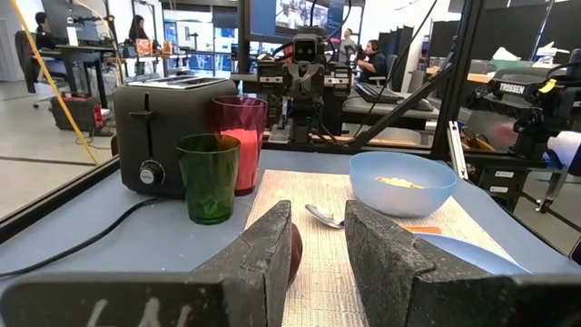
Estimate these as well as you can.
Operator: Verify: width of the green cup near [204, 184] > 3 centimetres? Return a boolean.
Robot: true
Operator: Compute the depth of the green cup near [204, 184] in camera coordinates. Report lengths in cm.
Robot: about 38.6 centimetres
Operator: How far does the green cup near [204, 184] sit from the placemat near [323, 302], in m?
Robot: about 0.207 metres
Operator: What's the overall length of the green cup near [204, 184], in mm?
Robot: about 130 millimetres
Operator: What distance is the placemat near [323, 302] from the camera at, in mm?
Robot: about 296 millimetres
